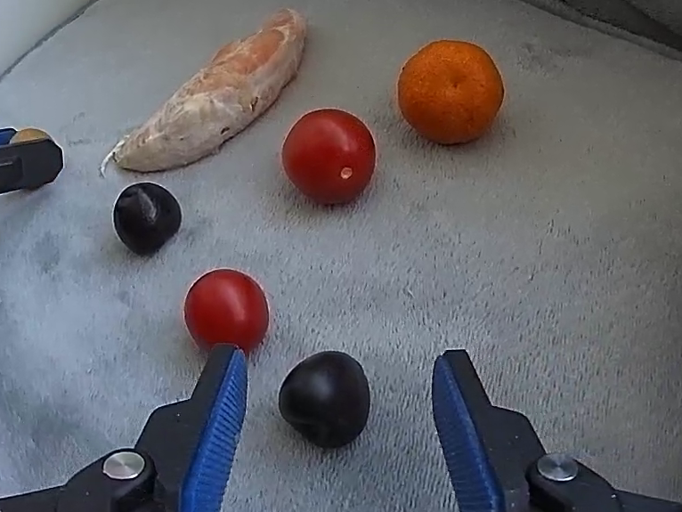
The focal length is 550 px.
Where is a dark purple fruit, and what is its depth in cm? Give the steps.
Position in the image: (144, 213)
Opposite edges: (120, 240), (169, 191)
Apparent size = √((169 - 120)² + (240 - 191)²) = 69 px
True size ≈ 2.4 cm
Depth = focal length · true size / apparent size = 550 · 2.4 / 69 = 19.1 cm
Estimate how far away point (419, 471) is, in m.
0.124
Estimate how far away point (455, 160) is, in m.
0.187
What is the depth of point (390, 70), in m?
0.225
